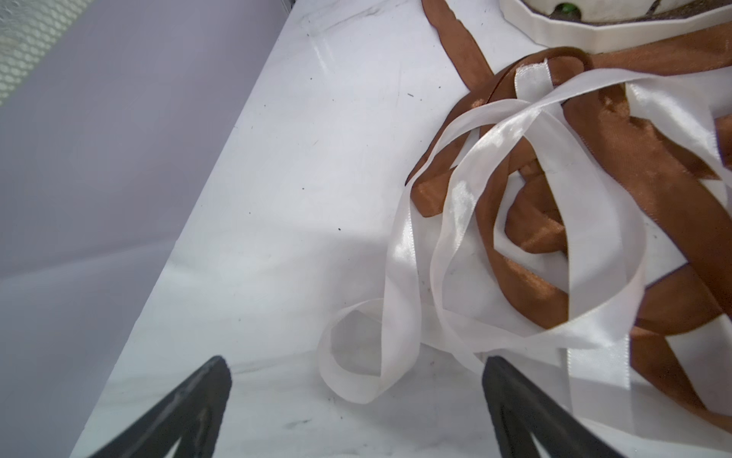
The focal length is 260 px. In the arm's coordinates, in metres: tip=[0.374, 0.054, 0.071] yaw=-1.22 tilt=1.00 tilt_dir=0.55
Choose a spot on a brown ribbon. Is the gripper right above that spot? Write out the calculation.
Brown ribbon: at (649, 159)
Where the gripper would land: (389, 371)
Error right in the image ≈ 0.140 m
Error up in the image ≈ 0.085 m
Image right, in the arm's axes = (cos(yaw), sin(yaw)) = (cos(-1.22), sin(-1.22)) = (0.344, -0.939)
Image up, in the arm's axes = (-sin(yaw), cos(yaw)) = (0.939, 0.344)
Move = error right × image right + error up × image up = 0.140 × (0.344, -0.939) + 0.085 × (0.939, 0.344) = (0.128, -0.102) m
Goal = tip + move = (0.374, 0.054) + (0.128, -0.102) = (0.502, -0.048) m
Length of the move = √(0.128² + (-0.102)²) = 0.164 m
Lined up (within 0.02 m)? 0.164 ≥ 0.02, so no
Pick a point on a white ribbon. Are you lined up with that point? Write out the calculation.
White ribbon: at (399, 277)
Where the gripper would land: (389, 371)
Error right in the image ≈ 0.010 m
Error up in the image ≈ 0.047 m
Image right, in the arm's axes = (cos(yaw), sin(yaw)) = (cos(-1.22), sin(-1.22)) = (0.344, -0.939)
Image up, in the arm's axes = (-sin(yaw), cos(yaw)) = (0.939, 0.344)
Move = error right × image right + error up × image up = 0.010 × (0.344, -0.939) + 0.047 × (0.939, 0.344) = (0.048, 0.007) m
Goal = tip + move = (0.374, 0.054) + (0.048, 0.007) = (0.422, 0.061) m
Length of the move = √(0.048² + 0.007²) = 0.049 m
Lined up (within 0.02 m)? 0.049 ≥ 0.02, so no
